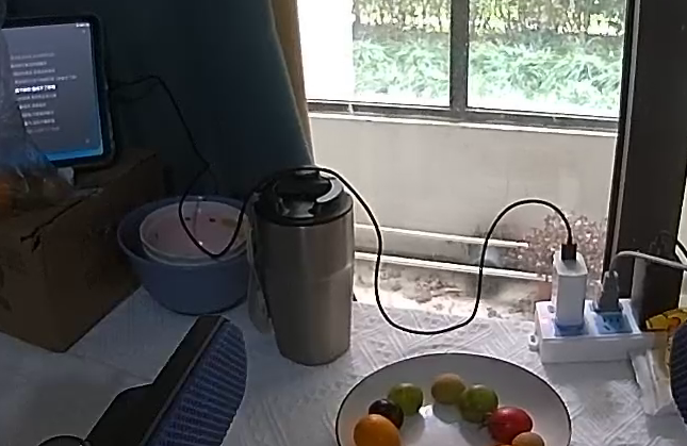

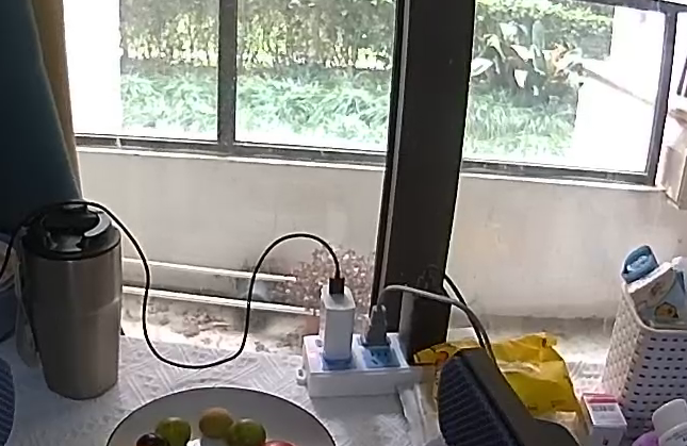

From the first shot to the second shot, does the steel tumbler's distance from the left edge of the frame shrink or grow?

shrink

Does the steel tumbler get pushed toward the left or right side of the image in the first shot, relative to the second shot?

right

